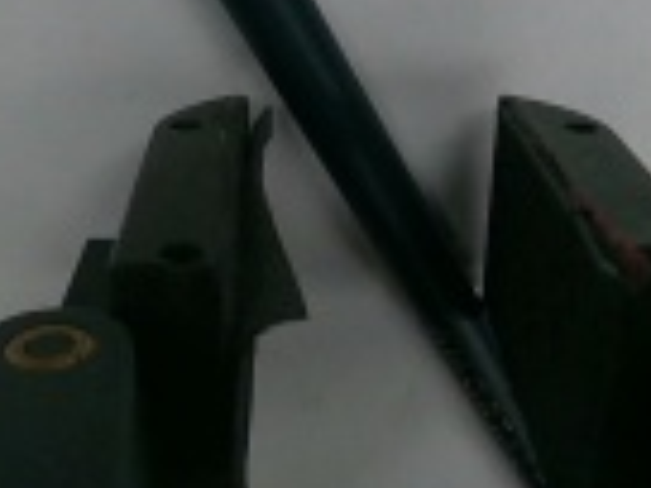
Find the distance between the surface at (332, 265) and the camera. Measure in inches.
Its depth is about 4.3 in.
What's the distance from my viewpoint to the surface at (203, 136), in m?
Maybe 0.095 m.
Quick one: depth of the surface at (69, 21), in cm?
Looks like 9.8 cm.
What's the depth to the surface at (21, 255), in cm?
Close to 10.5 cm.
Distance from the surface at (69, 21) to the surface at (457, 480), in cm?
approx 6.6 cm
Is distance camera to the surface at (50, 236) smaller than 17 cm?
Yes.
